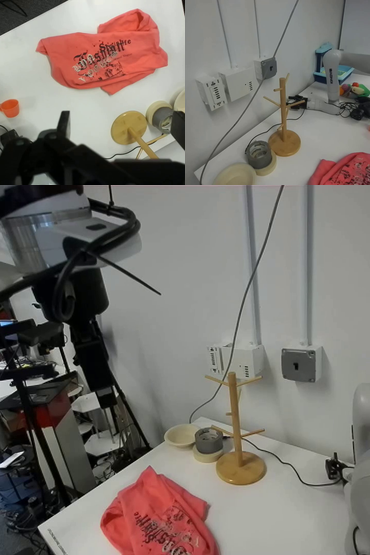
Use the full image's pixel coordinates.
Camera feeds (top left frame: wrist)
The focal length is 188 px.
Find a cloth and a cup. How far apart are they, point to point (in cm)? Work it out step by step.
Cloth: at (103, 60), depth: about 65.6 cm
Cup: at (11, 109), depth: about 60.3 cm
Gap across the image: about 34.2 cm
Depth gap = 65.6 - 60.3 = 5.3 cm
Total distance = sqrt(gap across the image^2 + depth gap^2) = sqrt(34.2^2 + 5.3^2) = 34.6 cm
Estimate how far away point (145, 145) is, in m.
0.677
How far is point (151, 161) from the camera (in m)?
0.095
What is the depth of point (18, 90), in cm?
64.7
